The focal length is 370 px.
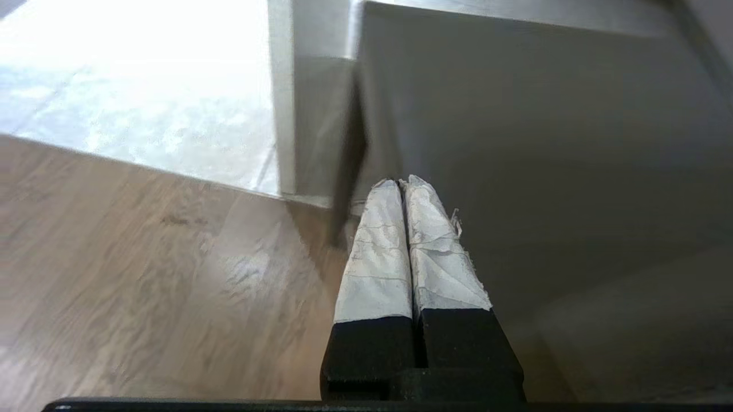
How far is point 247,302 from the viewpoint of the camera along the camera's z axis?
787 millimetres

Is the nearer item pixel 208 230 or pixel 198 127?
pixel 208 230

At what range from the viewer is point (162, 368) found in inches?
27.43

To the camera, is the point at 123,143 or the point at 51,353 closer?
the point at 51,353

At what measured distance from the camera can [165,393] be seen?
0.680 metres

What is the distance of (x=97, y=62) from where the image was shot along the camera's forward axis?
1092mm

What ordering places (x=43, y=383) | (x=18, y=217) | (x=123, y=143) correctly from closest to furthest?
(x=43, y=383), (x=18, y=217), (x=123, y=143)

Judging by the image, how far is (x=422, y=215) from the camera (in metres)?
0.115

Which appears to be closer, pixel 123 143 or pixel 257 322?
pixel 257 322

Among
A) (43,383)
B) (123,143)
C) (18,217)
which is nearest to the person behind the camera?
(43,383)

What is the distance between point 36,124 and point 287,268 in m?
0.774

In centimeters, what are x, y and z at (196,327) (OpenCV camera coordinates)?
(-35.5, 23.8, 74.6)

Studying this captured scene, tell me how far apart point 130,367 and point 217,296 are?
7.77 inches

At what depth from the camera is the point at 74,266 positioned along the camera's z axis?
0.770 m

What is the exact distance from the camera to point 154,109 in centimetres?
102.9

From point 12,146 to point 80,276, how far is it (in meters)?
0.428

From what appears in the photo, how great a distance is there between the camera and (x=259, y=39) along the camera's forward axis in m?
1.282

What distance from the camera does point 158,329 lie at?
0.733 meters

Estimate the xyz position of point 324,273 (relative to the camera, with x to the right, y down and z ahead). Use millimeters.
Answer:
(-105, 146, 848)

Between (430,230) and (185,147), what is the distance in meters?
1.018

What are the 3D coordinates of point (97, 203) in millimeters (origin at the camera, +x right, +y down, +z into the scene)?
(-639, -15, 853)

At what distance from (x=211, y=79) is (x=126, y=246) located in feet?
1.906

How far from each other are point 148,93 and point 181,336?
724 mm
